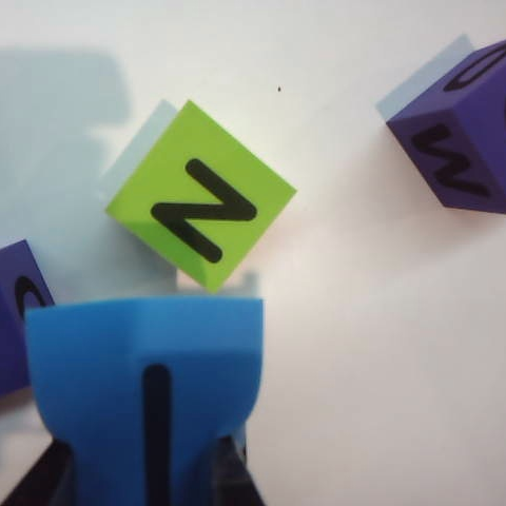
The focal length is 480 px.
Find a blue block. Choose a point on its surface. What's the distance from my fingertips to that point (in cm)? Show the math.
Where the fingertips would meet: pixel (145, 446), depth ~ 9.5 cm
Blue block: pixel (142, 380), depth ~ 9.8 cm
Forward = object depth - fingertip depth = 9.8 - 9.5 = 0.3 cm
Right of the fingertips ~ -0.1 cm
Down from the fingertips ~ -1.2 cm
Straight-line distance = sqrt(forward**2 + right**2 + down**2) = sqrt(0.3**2 + (-0.1)**2 + (-1.2)**2) = 1.2 cm
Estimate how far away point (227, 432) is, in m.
0.099
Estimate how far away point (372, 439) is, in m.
0.248
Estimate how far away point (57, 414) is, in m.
0.096
